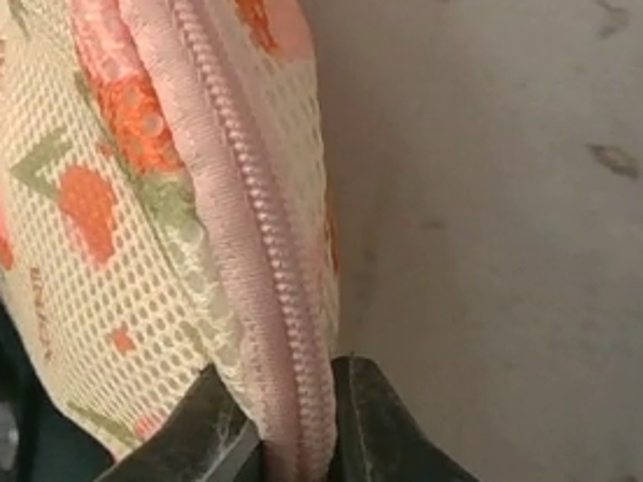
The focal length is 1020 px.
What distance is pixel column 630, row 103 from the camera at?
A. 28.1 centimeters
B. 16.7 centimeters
B
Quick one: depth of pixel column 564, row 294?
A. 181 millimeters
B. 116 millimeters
A
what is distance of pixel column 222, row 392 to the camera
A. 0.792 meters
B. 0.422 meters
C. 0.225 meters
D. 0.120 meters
D
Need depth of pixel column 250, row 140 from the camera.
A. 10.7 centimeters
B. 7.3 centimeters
A
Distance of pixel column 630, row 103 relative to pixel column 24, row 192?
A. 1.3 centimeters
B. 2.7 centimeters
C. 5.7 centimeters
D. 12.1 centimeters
D
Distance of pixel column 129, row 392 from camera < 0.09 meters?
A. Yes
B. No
B
